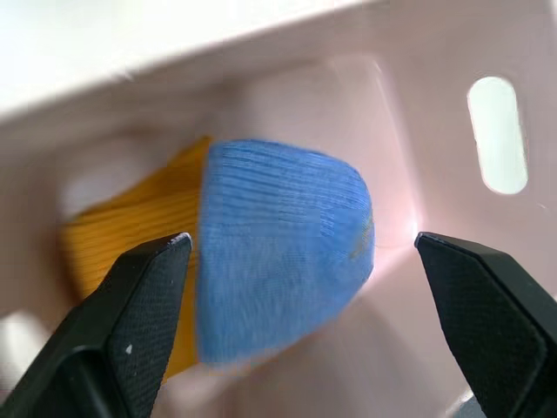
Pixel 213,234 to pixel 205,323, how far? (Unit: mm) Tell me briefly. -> Straight-line distance, pixel 213,234 to pixel 205,323: 31 millimetres.
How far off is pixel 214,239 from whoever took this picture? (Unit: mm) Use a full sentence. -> From where the picture was taken, pixel 214,239 is about 109 millimetres away.
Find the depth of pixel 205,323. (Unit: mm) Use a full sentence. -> In camera coordinates, pixel 205,323 has a depth of 115 millimetres.
